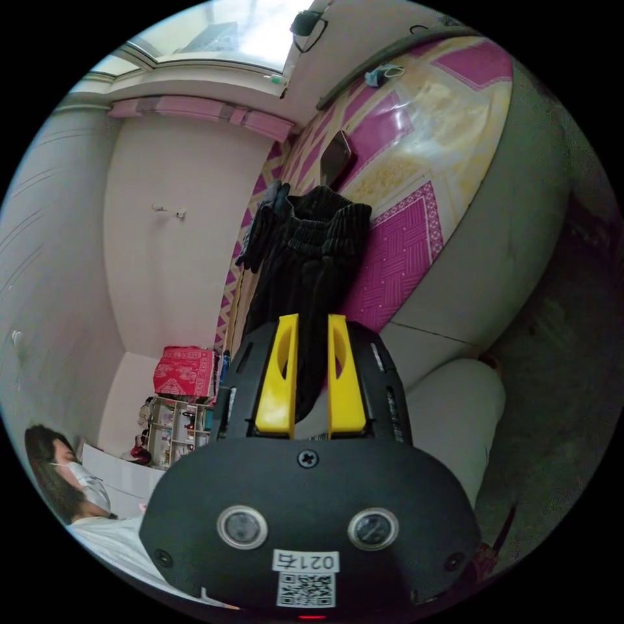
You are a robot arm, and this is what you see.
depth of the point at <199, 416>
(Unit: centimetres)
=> 286.1 cm.
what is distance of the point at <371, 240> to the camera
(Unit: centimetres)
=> 22.7 cm.
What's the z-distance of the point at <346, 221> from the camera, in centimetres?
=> 21.8 cm.
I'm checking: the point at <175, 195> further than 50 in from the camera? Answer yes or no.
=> Yes.
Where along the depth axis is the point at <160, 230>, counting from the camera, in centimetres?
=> 194.4 cm.
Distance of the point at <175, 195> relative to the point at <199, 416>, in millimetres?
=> 3726 mm.
